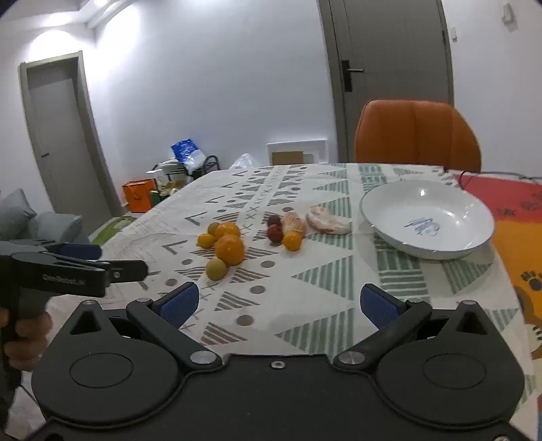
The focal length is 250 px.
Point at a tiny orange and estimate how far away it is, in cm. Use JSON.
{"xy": [224, 228], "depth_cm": 37.1}
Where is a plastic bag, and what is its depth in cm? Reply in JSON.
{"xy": [187, 152], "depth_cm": 199.2}
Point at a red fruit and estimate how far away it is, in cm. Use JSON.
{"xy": [275, 234], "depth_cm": 36.7}
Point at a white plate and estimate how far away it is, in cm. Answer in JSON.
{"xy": [430, 219], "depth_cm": 34.9}
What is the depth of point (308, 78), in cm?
158.8
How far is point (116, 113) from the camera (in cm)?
214.7
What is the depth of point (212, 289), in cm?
29.9
